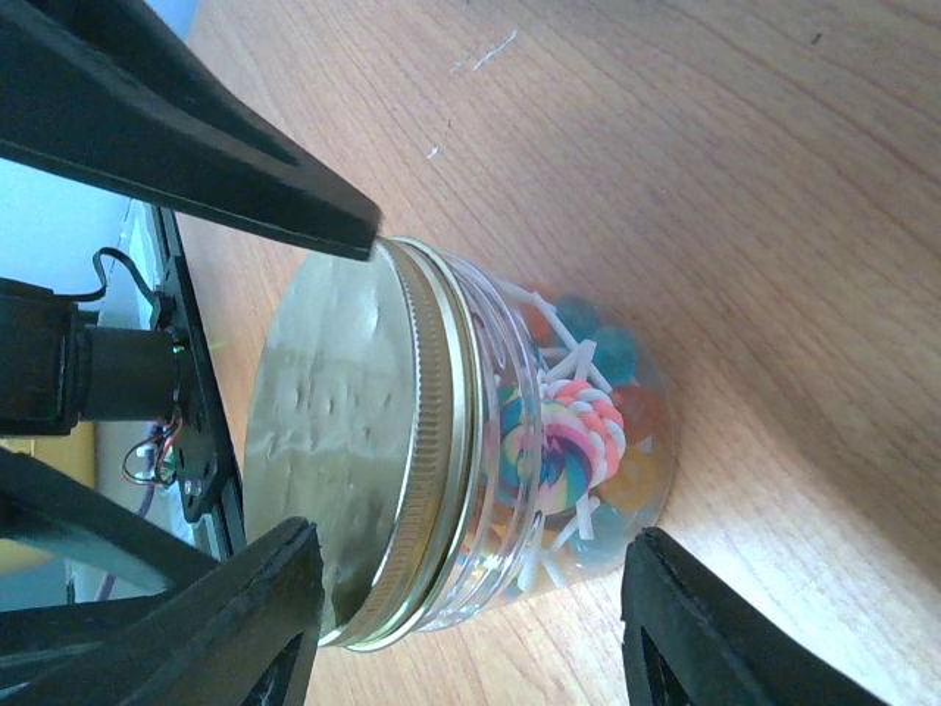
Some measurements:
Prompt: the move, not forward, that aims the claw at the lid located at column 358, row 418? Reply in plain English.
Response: Move the gripper 2.1 cm left and 1.7 cm up.

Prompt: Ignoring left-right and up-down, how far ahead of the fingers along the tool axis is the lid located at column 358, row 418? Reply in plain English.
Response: 1.5 cm more.

